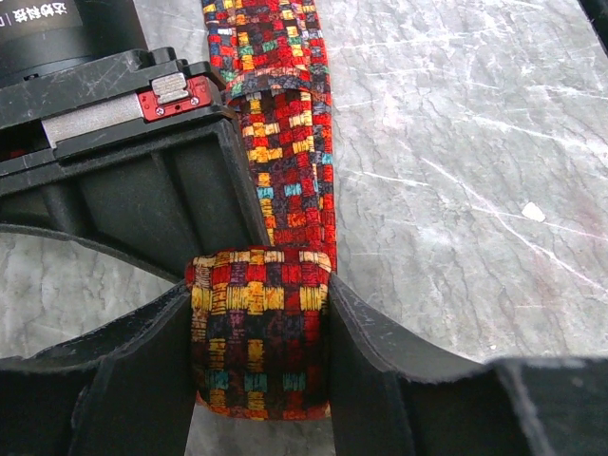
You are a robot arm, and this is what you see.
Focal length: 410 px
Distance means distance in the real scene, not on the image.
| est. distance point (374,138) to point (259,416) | 14.8 cm. |
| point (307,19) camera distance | 23.6 cm. |
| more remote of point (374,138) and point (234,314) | Point (374,138). |
